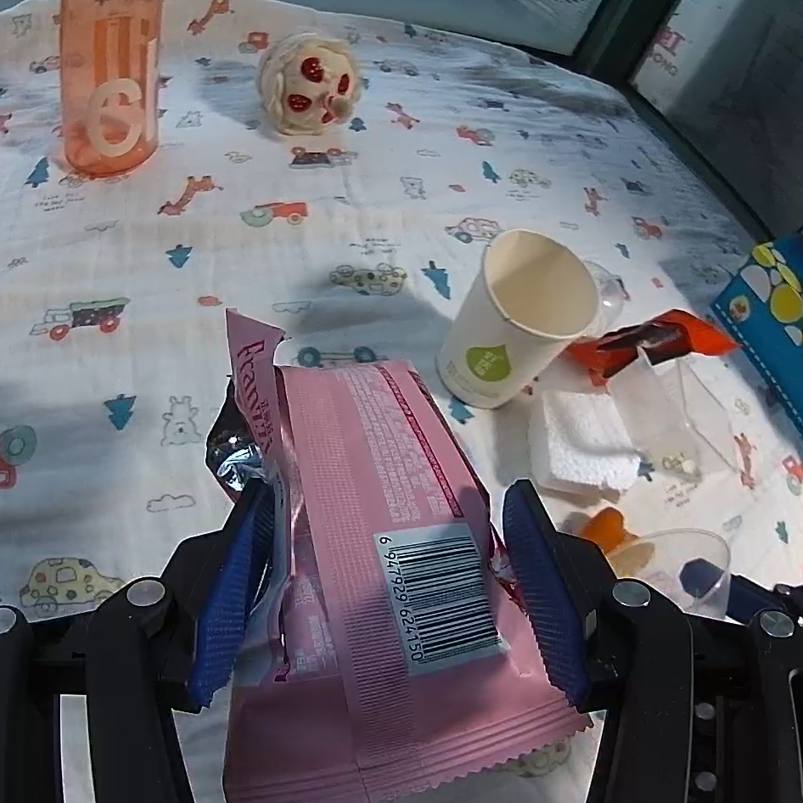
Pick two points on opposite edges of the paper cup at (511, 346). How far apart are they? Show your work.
Actual size ~ 10.0 cm
Edge pixels: (484, 406), (559, 243)
Size in the image = sqrt((559 - 484)**2 + (406 - 243)**2) = 179 px
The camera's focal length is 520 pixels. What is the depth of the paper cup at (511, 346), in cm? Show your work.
Depth = focal length * actual size / size in the image = 520 * 10.0 / 179 = 29.1 cm
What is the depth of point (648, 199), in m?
0.53
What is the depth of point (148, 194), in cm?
31.8
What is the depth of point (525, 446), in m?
0.29
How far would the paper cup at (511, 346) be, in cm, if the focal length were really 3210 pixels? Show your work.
Depth = focal length * actual size / size in the image = 3210 * 10.0 / 179 = 179.3 cm
